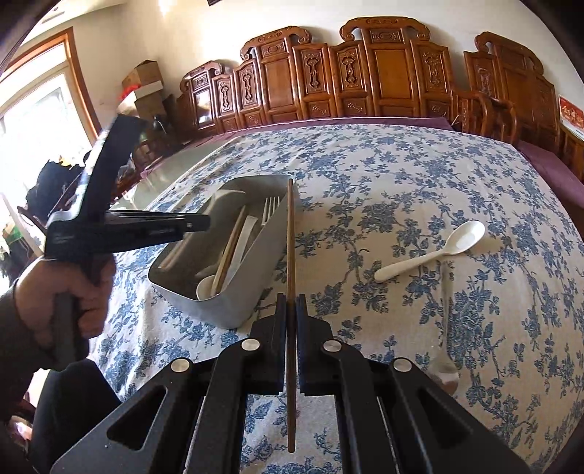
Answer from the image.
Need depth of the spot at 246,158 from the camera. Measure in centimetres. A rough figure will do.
around 56 centimetres
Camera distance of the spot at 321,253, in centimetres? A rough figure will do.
around 25 centimetres
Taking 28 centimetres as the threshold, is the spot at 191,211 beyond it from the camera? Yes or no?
yes
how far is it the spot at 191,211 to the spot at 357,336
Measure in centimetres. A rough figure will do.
around 38 centimetres
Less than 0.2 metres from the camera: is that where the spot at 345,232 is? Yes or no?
no
